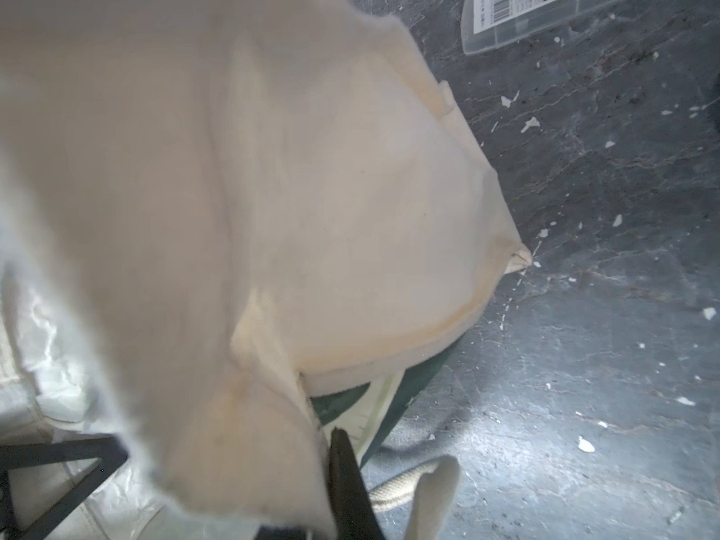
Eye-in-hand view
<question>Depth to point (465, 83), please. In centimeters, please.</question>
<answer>Depth: 25.5 centimeters.</answer>
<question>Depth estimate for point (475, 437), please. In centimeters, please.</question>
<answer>That's 24.4 centimeters.</answer>
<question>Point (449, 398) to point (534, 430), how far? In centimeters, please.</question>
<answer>~5.7 centimeters</answer>
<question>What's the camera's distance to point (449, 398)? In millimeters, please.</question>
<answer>Roughly 254 millimeters.</answer>
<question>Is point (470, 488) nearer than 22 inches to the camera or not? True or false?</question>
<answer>true</answer>
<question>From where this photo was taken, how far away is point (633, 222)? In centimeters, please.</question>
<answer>20.7 centimeters or so.</answer>
